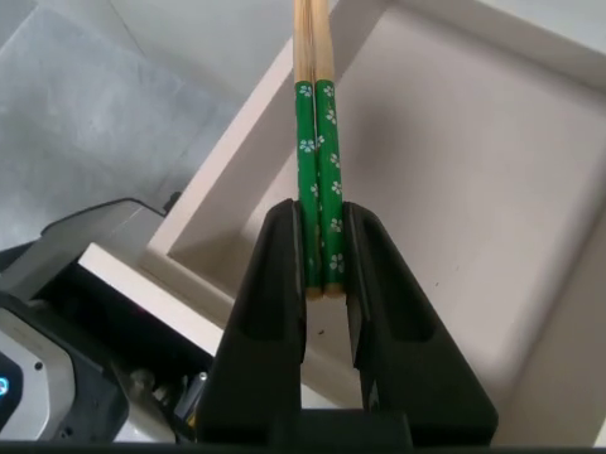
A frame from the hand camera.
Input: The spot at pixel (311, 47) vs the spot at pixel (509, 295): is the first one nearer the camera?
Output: Yes
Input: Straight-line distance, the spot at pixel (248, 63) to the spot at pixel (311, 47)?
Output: 0.486m
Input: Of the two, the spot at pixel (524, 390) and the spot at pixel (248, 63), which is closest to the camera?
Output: The spot at pixel (524, 390)
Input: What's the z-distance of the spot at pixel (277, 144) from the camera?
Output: 0.415m
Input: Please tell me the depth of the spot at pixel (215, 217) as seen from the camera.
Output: 0.376m
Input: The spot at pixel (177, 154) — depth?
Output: 0.887m
